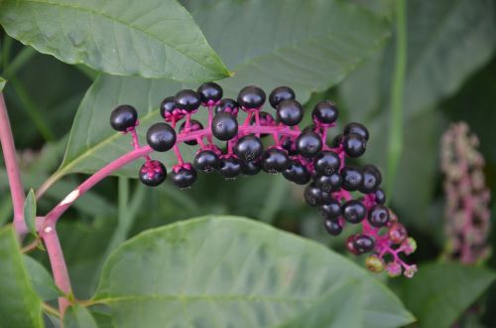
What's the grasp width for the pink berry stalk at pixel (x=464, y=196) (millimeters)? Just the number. 18
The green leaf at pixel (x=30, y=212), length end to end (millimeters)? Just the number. 13
